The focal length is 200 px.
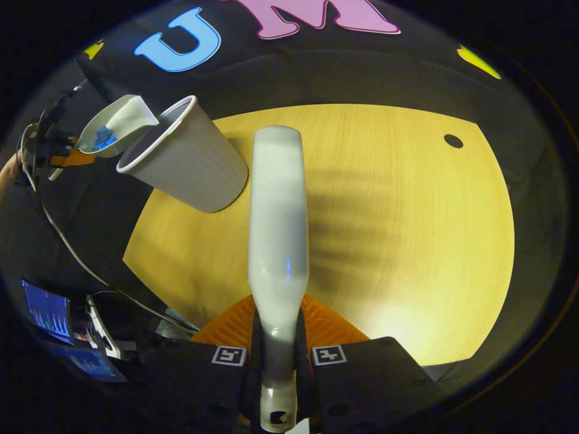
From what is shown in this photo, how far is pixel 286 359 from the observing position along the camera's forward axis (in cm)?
8.5

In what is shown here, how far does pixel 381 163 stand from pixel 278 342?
0.798 feet

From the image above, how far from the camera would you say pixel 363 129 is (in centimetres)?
24.6

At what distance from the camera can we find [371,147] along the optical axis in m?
0.23

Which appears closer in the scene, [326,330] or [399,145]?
[326,330]

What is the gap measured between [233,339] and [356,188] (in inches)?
8.31

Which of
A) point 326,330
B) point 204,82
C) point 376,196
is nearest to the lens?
point 326,330

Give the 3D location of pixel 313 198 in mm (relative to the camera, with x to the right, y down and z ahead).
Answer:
(29, -26, 232)

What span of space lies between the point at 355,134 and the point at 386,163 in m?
0.07

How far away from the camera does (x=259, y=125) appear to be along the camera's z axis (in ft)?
1.10

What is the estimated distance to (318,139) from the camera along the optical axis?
262 millimetres

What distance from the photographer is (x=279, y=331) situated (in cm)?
9.2

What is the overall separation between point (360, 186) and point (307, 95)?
261mm

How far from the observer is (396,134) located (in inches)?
9.08

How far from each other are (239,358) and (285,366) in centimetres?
4.6

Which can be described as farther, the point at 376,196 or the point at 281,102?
the point at 281,102

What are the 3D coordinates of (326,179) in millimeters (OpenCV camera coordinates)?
(47, -54, 235)

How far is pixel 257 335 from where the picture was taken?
84 mm

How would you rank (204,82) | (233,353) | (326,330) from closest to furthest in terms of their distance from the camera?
(233,353) < (326,330) < (204,82)

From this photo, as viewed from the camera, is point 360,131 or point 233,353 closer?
point 233,353

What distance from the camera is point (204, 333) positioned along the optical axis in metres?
0.08

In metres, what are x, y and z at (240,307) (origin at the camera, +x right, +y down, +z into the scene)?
(-0.031, 0.068, 0.112)

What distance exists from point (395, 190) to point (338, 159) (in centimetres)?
8.7
